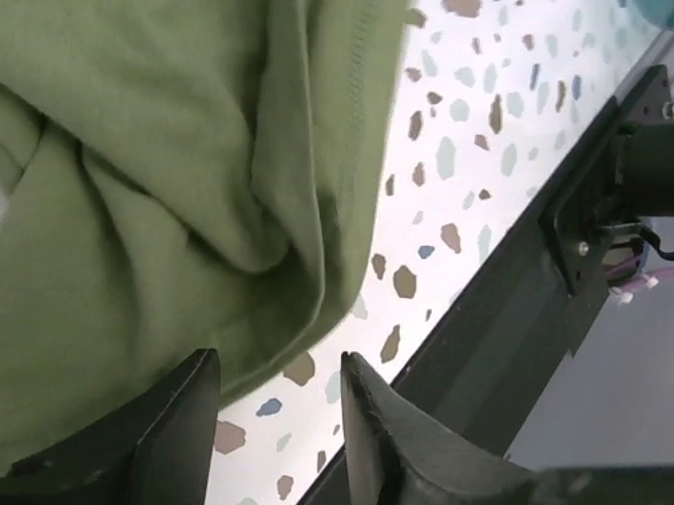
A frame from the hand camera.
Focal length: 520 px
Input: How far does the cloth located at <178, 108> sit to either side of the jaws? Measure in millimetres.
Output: left by 25 mm
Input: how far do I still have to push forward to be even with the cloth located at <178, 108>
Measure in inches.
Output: around 1.7 in
